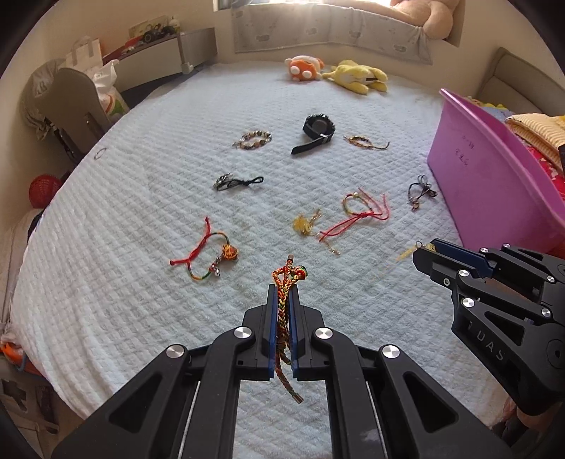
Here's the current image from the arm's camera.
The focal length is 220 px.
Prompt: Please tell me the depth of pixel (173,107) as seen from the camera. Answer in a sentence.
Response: From where the picture was taken, pixel (173,107) is about 55.6 cm away.

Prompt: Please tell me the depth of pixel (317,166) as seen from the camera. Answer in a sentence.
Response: From where the picture was taken, pixel (317,166) is about 36.5 cm away.

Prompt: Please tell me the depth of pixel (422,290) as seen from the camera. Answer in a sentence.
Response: From where the picture was taken, pixel (422,290) is about 23.9 cm away.

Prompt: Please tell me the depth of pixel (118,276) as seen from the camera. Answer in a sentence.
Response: From where the picture was taken, pixel (118,276) is about 24.3 cm away.

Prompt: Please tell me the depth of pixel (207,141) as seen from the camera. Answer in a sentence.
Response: From where the picture was taken, pixel (207,141) is about 42.1 cm away.

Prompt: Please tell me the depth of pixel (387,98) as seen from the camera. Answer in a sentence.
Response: From where the picture was taken, pixel (387,98) is about 62.8 cm away.

